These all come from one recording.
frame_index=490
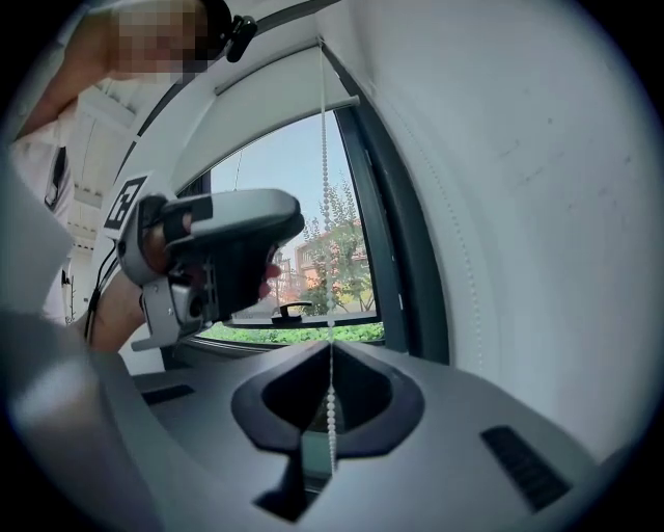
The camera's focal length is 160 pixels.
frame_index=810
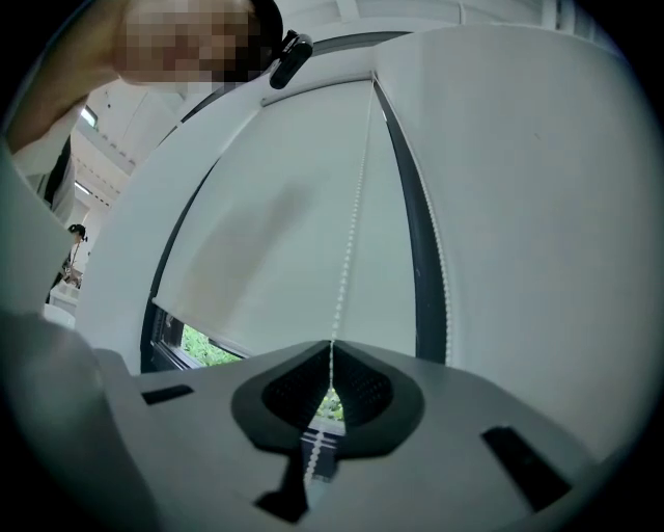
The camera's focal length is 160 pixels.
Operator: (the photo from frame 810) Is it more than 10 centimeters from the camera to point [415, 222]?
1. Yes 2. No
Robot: 1.
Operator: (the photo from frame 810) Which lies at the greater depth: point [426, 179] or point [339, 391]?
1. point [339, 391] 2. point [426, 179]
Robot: 2.
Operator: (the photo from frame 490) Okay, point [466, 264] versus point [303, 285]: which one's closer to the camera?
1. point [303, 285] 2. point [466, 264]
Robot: 2.
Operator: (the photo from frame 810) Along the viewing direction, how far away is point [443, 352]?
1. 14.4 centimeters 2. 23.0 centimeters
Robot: 1.
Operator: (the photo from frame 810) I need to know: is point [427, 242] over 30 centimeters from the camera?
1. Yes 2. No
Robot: 2.
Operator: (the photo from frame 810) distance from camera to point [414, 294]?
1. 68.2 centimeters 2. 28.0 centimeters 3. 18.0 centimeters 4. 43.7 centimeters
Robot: 3.
